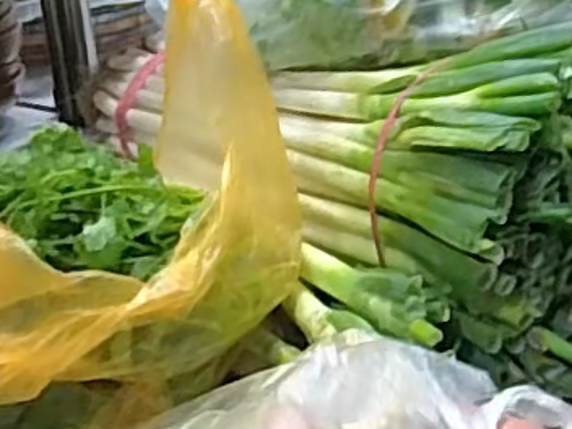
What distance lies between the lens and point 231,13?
26.14 inches

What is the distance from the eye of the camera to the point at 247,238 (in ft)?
2.07

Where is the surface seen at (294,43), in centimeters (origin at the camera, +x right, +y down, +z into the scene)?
(0.8, -15.0, 79.9)

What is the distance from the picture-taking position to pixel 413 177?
0.67 metres

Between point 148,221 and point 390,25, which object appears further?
point 390,25

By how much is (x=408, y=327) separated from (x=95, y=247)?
0.21m

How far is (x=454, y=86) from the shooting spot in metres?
0.67

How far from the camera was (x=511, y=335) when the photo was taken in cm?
64.2

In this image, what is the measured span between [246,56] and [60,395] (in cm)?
26.6

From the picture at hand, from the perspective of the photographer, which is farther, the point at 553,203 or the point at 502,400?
the point at 553,203

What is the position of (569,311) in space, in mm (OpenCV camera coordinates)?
(198, 67, 649)

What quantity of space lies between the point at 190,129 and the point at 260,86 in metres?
0.12

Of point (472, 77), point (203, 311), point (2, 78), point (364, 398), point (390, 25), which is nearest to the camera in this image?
point (364, 398)

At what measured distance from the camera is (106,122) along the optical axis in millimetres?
1016

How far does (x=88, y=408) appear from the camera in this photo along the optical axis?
2.079ft

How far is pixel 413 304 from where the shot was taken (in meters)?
0.61

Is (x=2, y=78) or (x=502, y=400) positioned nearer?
(x=502, y=400)

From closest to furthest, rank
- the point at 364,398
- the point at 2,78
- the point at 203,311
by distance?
the point at 364,398 < the point at 203,311 < the point at 2,78

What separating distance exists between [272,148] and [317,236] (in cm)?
12.4

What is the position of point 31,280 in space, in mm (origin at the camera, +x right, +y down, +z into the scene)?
(-142, 36, 527)

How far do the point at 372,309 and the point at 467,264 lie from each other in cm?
7.2

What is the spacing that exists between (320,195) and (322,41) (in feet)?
0.43

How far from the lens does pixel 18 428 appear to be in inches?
24.26
